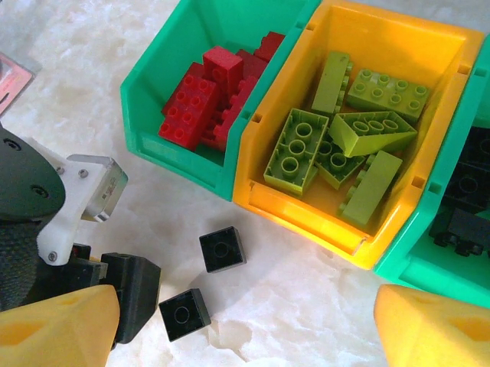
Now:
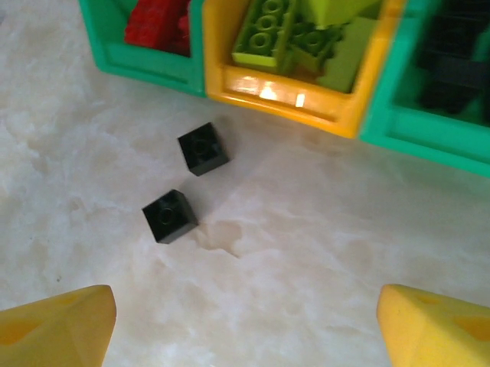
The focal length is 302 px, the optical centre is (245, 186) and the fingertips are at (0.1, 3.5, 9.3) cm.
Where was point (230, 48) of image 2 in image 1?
[261, 167]
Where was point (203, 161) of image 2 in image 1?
[222, 265]
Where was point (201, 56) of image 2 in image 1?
[234, 172]
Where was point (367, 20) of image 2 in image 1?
[390, 156]
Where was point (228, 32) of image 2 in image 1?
[261, 153]
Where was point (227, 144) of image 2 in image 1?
[245, 243]
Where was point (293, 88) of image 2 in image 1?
[316, 216]
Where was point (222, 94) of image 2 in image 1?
[247, 205]
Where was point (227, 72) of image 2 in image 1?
[255, 188]
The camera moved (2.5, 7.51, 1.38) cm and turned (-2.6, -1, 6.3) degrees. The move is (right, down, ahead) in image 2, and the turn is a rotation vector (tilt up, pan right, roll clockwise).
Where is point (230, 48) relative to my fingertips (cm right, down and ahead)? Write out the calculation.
Match in image 1: (261, 167)
Lens distortion: small
Corrected for the turn = (261, 167) rotated by (2.6, 1, -6.3) degrees = (263, 151)
Disparity in y = 151 - 48 = 103 px
Pixels from centre = 151 - 186 = -35 px
Depth = (focal length * move down - pixels from centre * move ahead) / disparity = (302 * 7.51 - (-35) * 1.38) / 103 = (2268.02 - (-48.3)) / 103 = 2316.32 / 103 = 22.5 cm
Right of the camera = (x - centre x) * depth / focal length = (230 - 245) * 22.5 / 302 = -1.1 cm
Down from the camera = (y - centre y) * depth / focal length = (48 - 186) * 22.5 / 302 = -10.3 cm
Offset = (right, down, depth) - fingertips = (-1.1, -10.3, 22.5) - (0.1, 3.5, 9.3) = (-1.2, -13.8, 13.2) cm
Between the fingers? no
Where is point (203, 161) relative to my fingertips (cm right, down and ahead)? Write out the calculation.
Match in image 1: (222, 265)
Lens distortion: small
Corrected for the turn = (222, 265) rotated by (2.6, 1, -6.3) degrees = (235, 252)
Disparity in y = 252 - 161 = 91 px
Pixels from centre = 252 - 186 = 66 px
Depth = (focal length * move down - pixels from centre * move ahead) / disparity = (302 * 7.51 - 66 * 1.38) / 91 = (2268.02 - 91.08) / 91 = 2176.94 / 91 = 23.9 cm
Right of the camera = (x - centre x) * depth / focal length = (203 - 245) * 23.9 / 302 = -3.3 cm
Down from the camera = (y - centre y) * depth / focal length = (161 - 186) * 23.9 / 302 = -2.0 cm
Offset = (right, down, depth) - fingertips = (-3.3, -2.0, 23.9) - (0.1, 3.5, 9.3) = (-3.4, -5.5, 14.6) cm
Between the fingers? no
